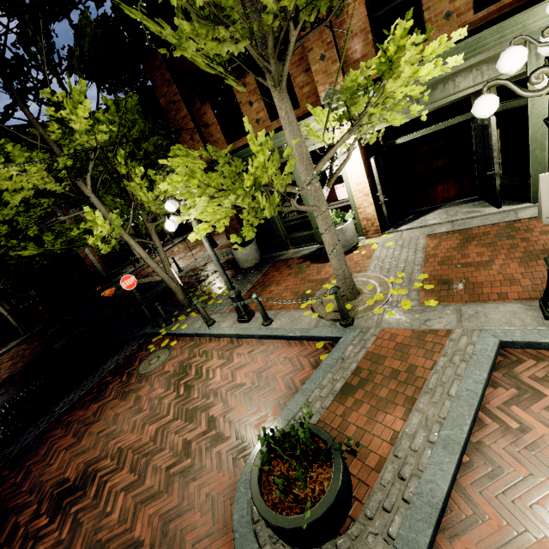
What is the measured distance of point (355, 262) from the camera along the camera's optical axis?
765cm

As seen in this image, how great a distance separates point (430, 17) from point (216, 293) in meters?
8.84

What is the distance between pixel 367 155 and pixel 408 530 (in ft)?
26.7

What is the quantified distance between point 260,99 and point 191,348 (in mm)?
7306

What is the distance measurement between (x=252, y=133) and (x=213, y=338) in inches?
215

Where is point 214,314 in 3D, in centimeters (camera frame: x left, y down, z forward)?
(179, 120, 823)

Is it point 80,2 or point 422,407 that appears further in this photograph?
point 80,2

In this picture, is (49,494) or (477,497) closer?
(477,497)

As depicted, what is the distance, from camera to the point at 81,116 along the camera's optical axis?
5.67m

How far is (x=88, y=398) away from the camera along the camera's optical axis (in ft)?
23.5

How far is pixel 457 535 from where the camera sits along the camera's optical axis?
2.50 metres

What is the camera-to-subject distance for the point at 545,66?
2.75 metres

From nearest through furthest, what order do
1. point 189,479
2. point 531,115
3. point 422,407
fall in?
point 422,407
point 189,479
point 531,115

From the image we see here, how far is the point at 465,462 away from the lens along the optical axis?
294cm

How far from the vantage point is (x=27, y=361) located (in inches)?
465

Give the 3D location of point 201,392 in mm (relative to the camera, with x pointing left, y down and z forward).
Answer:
(1500, 2412, 5613)

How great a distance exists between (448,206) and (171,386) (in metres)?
8.94

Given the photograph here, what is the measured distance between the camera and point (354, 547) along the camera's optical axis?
2.59 m

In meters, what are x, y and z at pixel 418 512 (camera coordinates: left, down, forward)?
(-1.37, 2.27, 2.62)

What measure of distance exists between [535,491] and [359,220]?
7.00 metres

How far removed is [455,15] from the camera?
5.46 m

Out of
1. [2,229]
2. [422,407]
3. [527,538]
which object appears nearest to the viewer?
[527,538]

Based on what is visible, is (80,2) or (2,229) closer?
(2,229)
